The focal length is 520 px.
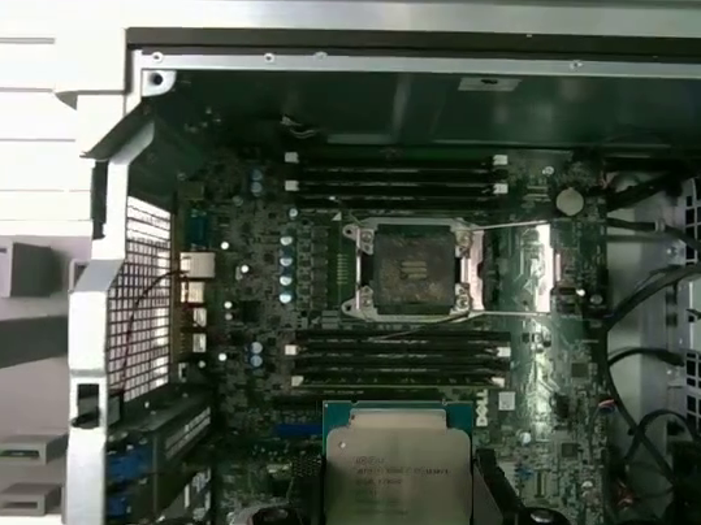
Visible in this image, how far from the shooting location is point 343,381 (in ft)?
1.21

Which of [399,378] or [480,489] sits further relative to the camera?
[399,378]

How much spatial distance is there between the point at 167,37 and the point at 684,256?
0.38 metres

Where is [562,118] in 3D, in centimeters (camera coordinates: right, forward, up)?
(12.7, 30.5, 8.6)

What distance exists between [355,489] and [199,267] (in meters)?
0.23

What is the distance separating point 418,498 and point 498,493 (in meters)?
0.03

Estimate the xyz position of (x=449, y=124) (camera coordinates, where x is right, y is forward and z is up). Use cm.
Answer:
(6.2, 32.5, 8.7)

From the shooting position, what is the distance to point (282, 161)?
374 millimetres

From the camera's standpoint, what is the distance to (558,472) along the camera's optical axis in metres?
0.36

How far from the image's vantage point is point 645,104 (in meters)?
0.27

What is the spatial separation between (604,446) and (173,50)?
374mm

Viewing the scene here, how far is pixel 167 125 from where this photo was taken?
262mm

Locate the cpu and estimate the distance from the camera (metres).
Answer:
[397, 487], 0.149 metres

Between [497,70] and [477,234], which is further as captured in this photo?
[477,234]

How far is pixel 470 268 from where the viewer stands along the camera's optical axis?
366 millimetres

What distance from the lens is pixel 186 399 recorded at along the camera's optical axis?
334mm

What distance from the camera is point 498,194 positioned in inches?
14.33

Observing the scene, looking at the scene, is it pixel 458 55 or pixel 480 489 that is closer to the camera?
pixel 480 489
